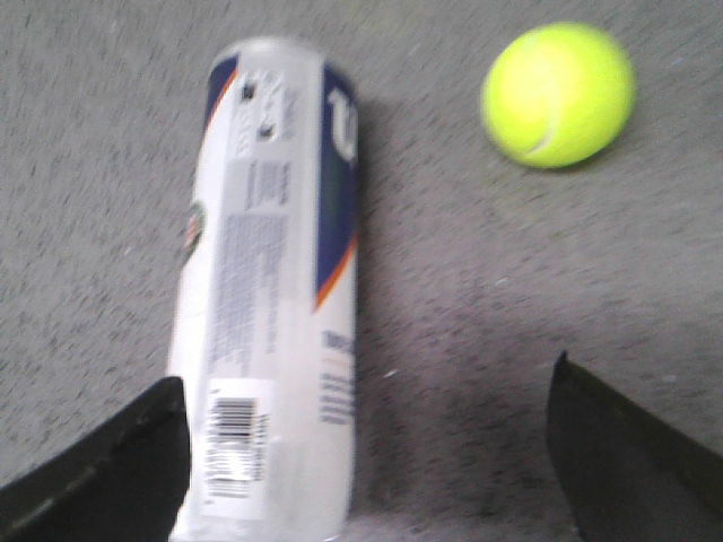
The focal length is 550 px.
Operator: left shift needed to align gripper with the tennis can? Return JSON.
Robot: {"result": true}
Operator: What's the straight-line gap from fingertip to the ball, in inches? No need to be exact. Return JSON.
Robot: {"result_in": 7}
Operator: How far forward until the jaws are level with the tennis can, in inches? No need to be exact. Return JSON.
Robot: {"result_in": 4}
